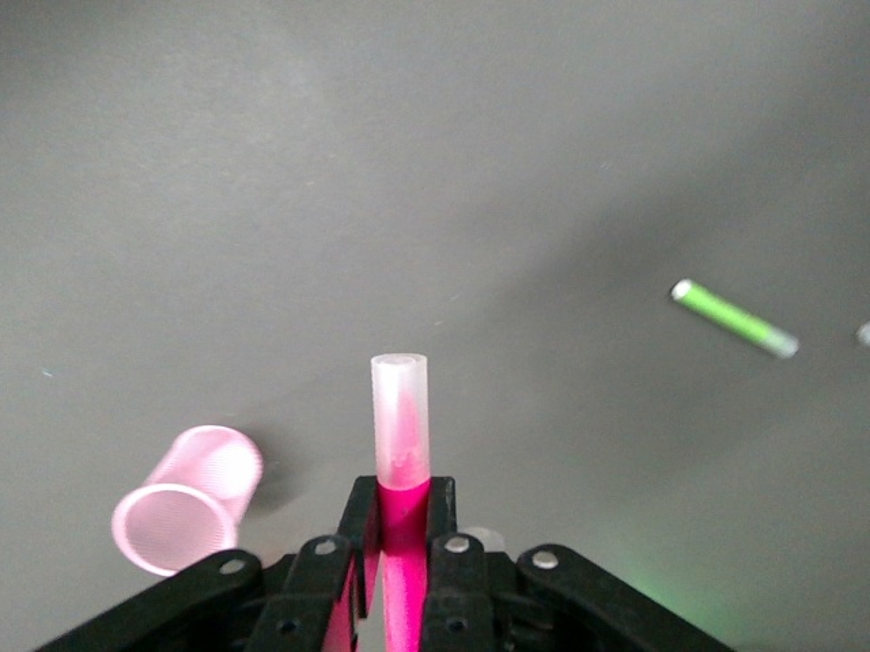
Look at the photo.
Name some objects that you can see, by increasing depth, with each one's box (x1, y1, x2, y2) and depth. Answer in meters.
- green marker: [670, 280, 799, 359], 0.453 m
- pink mesh cup: [111, 425, 262, 576], 0.474 m

